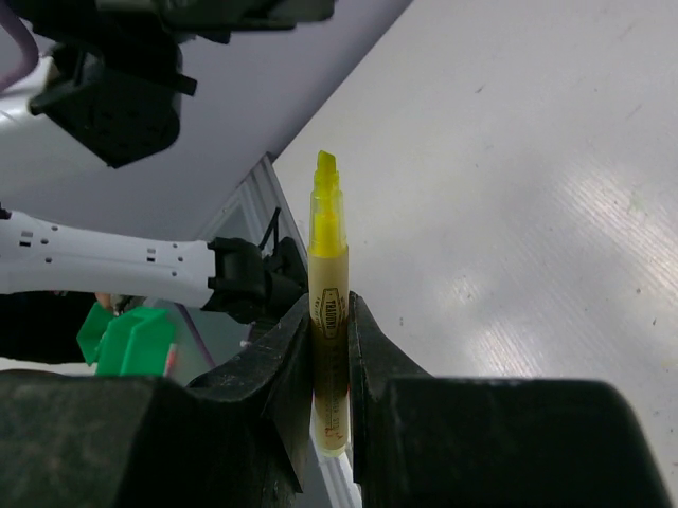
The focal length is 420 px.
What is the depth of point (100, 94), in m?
0.226
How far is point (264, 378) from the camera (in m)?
0.077
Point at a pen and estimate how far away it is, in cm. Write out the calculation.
Position in the image: (328, 248)
Edges: (309, 303), (346, 303)
Size in pixels = 346 - 309 = 37 px
Real size ≈ 1.0 cm
Distance = focal length × real size / size in pixels = 420 × 1.0 / 37 = 11.4 cm
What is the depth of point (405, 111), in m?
0.552
